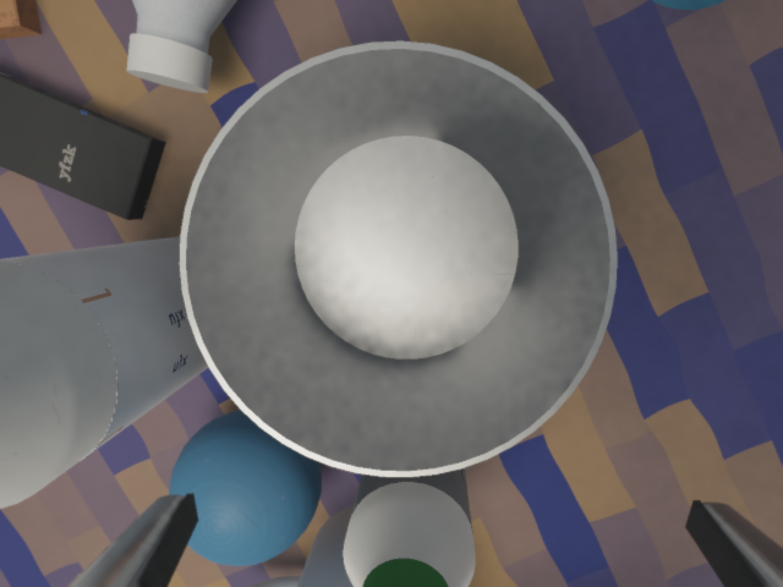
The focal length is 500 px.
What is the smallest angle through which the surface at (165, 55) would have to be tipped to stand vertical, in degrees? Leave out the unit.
69
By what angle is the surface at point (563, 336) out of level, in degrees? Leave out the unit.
85
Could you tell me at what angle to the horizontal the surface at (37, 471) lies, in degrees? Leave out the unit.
61
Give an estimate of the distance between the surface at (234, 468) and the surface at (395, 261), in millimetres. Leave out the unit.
113
